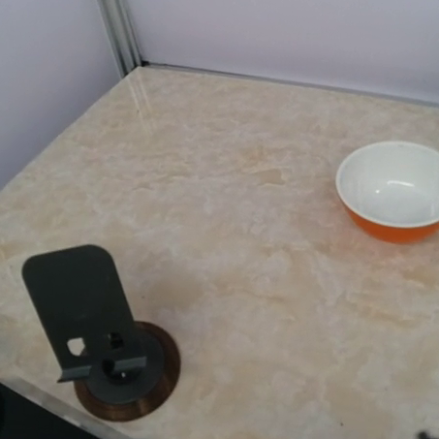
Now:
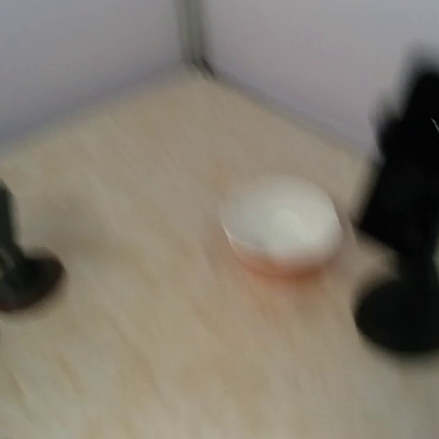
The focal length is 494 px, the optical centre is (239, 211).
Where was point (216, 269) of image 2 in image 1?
[345, 261]
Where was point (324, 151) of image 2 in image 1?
[350, 109]
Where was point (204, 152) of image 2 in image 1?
[228, 147]
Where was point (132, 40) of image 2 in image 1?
[69, 53]
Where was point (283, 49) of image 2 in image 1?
[258, 18]
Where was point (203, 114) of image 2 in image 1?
[192, 110]
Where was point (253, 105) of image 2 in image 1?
[239, 86]
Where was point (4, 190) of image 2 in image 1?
[104, 255]
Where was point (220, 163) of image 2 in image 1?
[255, 152]
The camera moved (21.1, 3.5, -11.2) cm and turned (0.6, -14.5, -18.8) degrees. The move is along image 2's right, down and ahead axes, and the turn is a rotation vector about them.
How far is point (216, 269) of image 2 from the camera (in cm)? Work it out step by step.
Same point in image 1: (345, 261)
Lens distortion: small
With the camera's turn undone = (345, 261) rotated by (-0.6, 14.5, 18.8) degrees = (459, 327)
Disparity in x = 459 - 216 = 243 px
Pixels from centre = 459 - 239 = 220 px
Depth = (focal length * move right - pixels from centre * move ahead) / disparity = (494 * 21.1 - 220 * (-11.2)) / 243 = (10423.4 - (-2464)) / 243 = 12887.4 / 243 = 53.0 cm
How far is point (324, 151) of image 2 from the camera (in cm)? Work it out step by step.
Same point in image 1: (350, 109)
Lens distortion: small
With the camera's turn undone = (350, 109) rotated by (-0.6, 14.5, 18.8) degrees = (520, 171)
Disparity in x = 520 - 324 = 196 px
Pixels from centre = 520 - 239 = 281 px
Depth = (focal length * move right - pixels from centre * move ahead) / disparity = (494 * 21.1 - 281 * (-11.2)) / 196 = (10423.4 - (-3147.2)) / 196 = 13570.6 / 196 = 69.2 cm
